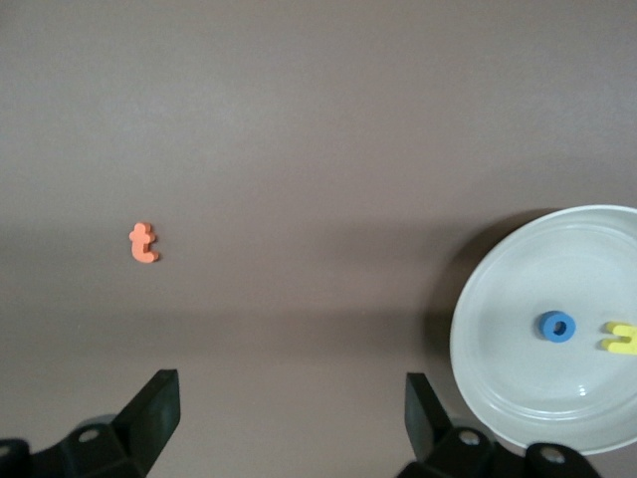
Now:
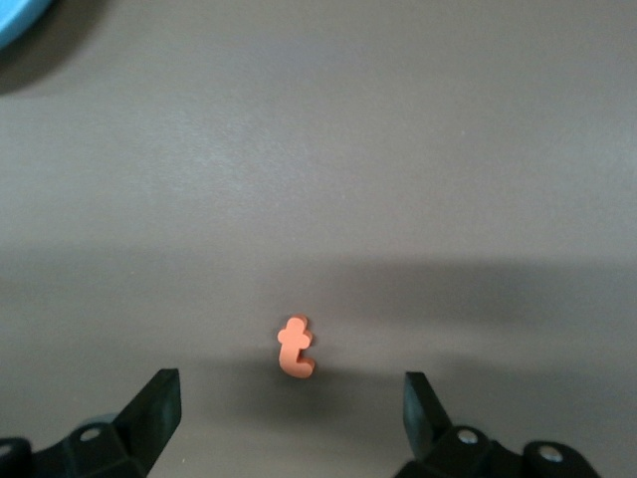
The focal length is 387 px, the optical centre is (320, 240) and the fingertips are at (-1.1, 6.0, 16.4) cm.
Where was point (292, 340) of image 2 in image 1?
[139, 238]
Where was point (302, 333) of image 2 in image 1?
[144, 233]
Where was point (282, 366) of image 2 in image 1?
[133, 255]
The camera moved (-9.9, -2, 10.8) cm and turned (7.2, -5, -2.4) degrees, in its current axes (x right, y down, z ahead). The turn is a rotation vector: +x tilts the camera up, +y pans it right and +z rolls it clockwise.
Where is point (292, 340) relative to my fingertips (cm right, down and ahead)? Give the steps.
In image 1: (139, 238)
Lens distortion: small
Without the rotation = (139, 238) rotated by (-7.2, 5, 2.4) degrees = (177, 279)
Disparity in x = 177 - 292 = -115 px
Pixels from centre = 177 - 320 = -143 px
Depth = (focal length × move right - pixels from centre × move ahead) / disparity = (387 × (-9.9) - (-143) × 10.8) / (-115) = (-3831.3 - (-1544.4)) / (-115) = -2286.9 / (-115) = 19.9 cm
Right of the camera = (x - centre x) × depth / focal length = (292 - 320) × 19.9 / 387 = -1.4 cm
Down from the camera = (y - centre y) × depth / focal length = (340 - 240) × 19.9 / 387 = 5.1 cm
Offset = (right, down, depth) - fingertips = (-1.4, 5.1, 19.9) - (-1.1, 6.0, 16.4) = (-0.3, -0.9, 3.5) cm
Between the fingers? no
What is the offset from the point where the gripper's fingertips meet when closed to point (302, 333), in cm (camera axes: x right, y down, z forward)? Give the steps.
In image 1: (144, 233)
Lens distortion: small
Without the rotation = (144, 233) rotated by (-7.2, 5, 2.4) degrees = (182, 275)
Disparity in x = 182 - 302 = -120 px
Pixels from centre = 182 - 320 = -138 px
Depth = (focal length × move right - pixels from centre × move ahead) / disparity = (387 × (-9.9) - (-138) × 10.8) / (-120) = (-3831.3 - (-1490.4)) / (-120) = -2340.9 / (-120) = 19.5 cm
Right of the camera = (x - centre x) × depth / focal length = (302 - 320) × 19.5 / 387 = -0.9 cm
Down from the camera = (y - centre y) × depth / focal length = (333 - 240) × 19.5 / 387 = 4.7 cm
Offset = (right, down, depth) - fingertips = (-0.9, 4.7, 19.5) - (-1.1, 6.0, 16.4) = (0.2, -1.3, 3.1) cm
Between the fingers? no
